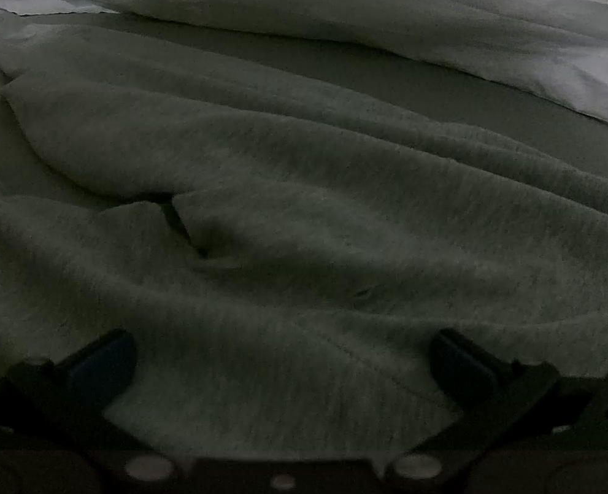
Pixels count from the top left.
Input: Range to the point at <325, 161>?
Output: I'd estimate 204 mm.
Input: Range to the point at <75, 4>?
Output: I'd estimate 617 mm.
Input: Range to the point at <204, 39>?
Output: I'd estimate 433 mm.
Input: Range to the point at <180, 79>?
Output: I'd estimate 271 mm.
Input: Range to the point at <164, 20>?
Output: I'd estimate 489 mm.
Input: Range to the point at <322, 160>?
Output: I'd estimate 205 mm.
